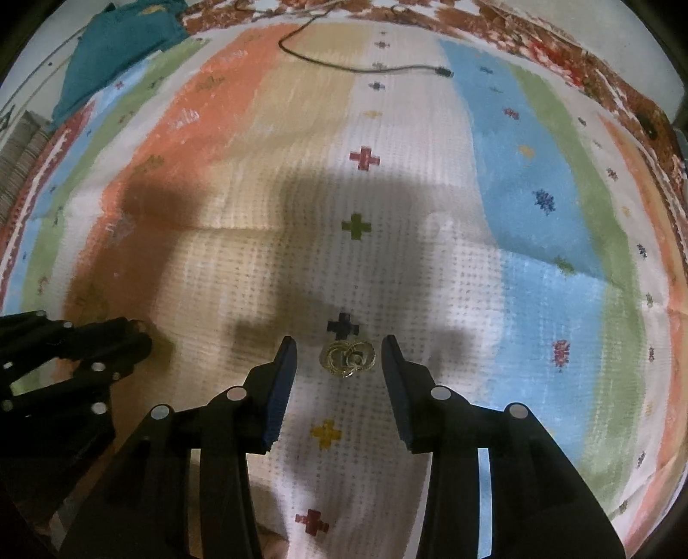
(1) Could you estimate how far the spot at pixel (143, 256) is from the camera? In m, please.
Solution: The spot at pixel (143, 256) sits about 0.148 m away.
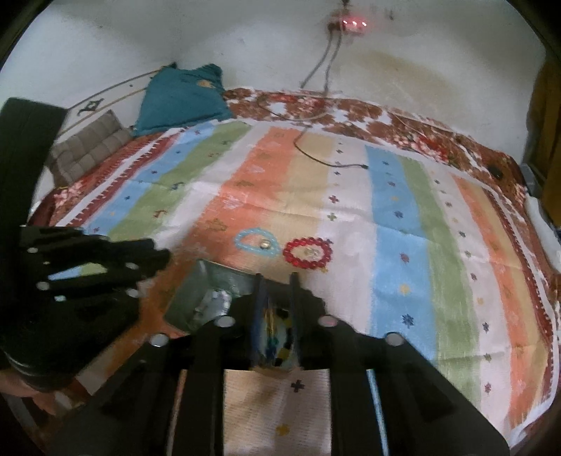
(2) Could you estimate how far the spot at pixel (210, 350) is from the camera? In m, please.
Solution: The spot at pixel (210, 350) sits about 0.061 m away.
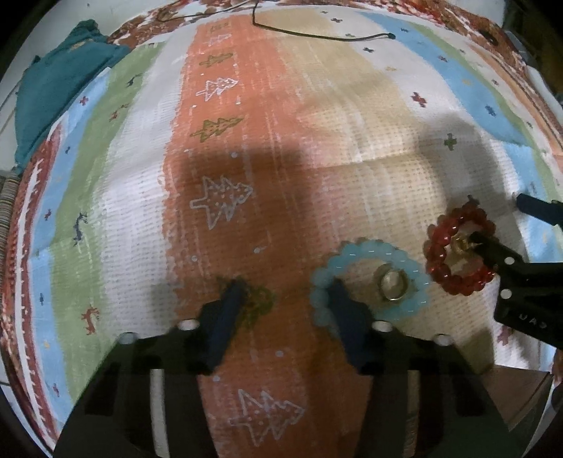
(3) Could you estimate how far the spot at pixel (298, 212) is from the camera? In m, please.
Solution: The spot at pixel (298, 212) sits about 0.129 m away.
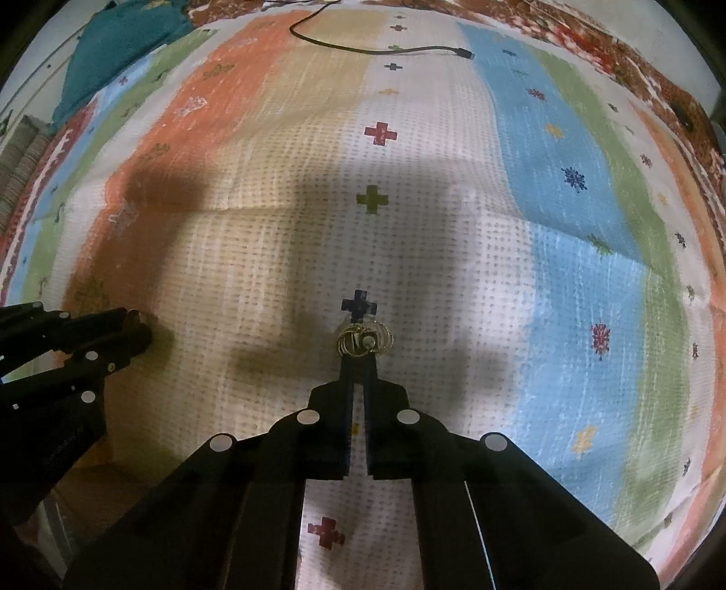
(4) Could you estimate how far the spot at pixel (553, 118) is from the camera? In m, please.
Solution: The spot at pixel (553, 118) sits about 0.169 m away.
